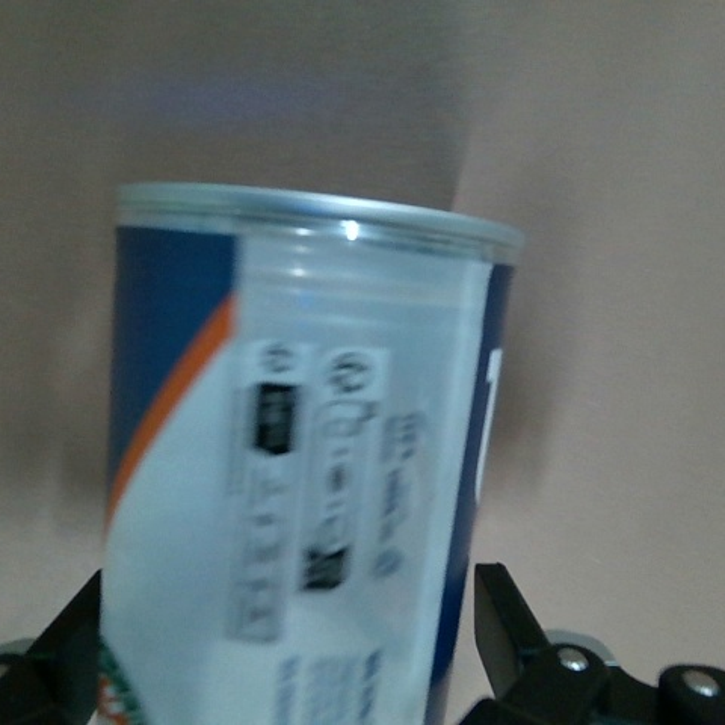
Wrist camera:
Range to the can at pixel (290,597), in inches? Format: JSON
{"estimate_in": 4}
